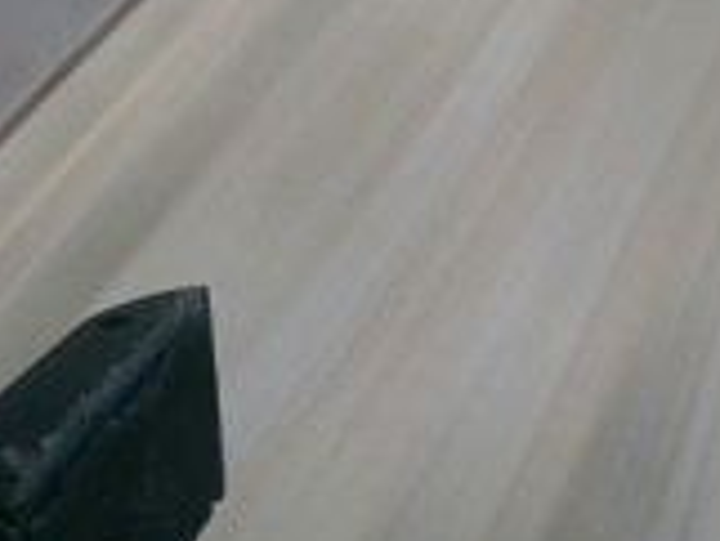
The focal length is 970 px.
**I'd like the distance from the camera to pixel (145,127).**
17.5 centimetres

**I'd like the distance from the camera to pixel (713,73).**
18.8 centimetres

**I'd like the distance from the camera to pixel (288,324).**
15.8 centimetres

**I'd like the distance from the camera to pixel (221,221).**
16.7 centimetres

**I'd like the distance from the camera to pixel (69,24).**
16.6 centimetres

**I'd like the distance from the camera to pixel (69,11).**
16.3 centimetres

